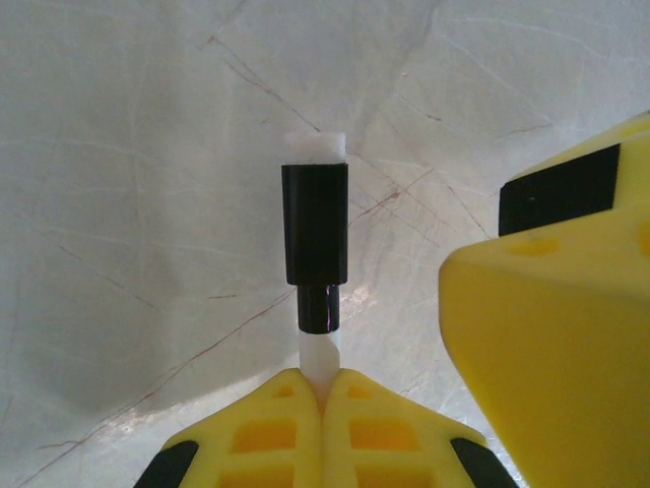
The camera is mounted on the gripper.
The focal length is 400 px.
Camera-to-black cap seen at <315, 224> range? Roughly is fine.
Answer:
0.08 metres
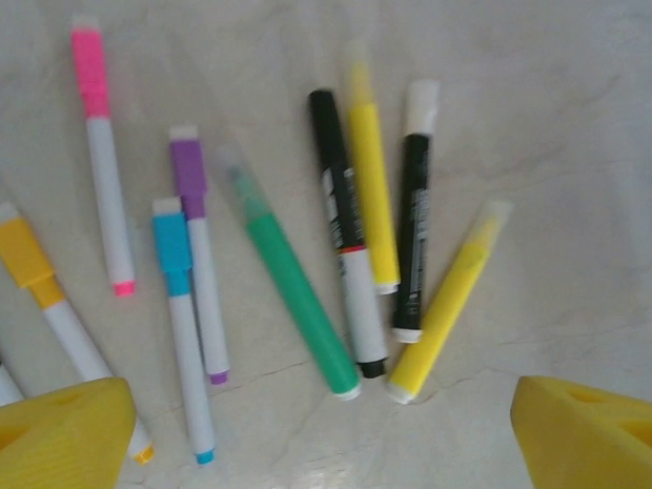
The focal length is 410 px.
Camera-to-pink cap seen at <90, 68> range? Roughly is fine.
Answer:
0.16 metres
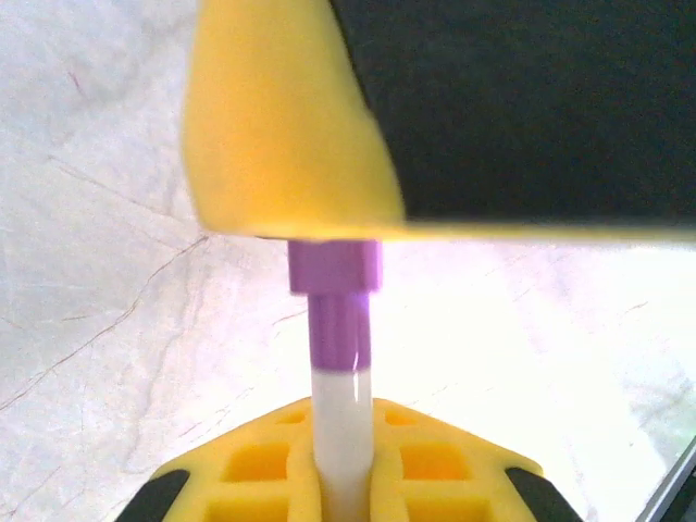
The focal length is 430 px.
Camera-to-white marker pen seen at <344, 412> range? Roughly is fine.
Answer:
0.06 metres
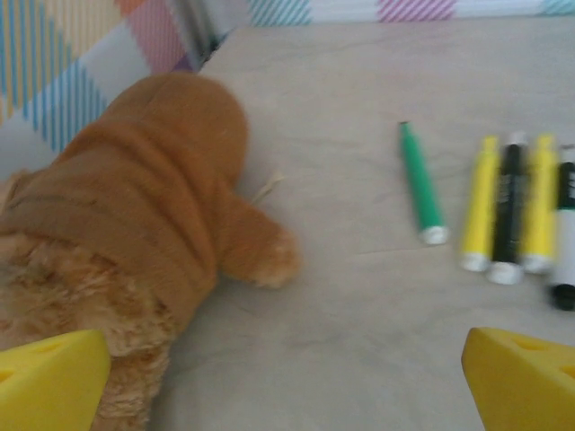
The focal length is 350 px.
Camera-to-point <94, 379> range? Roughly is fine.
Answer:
0.09 metres
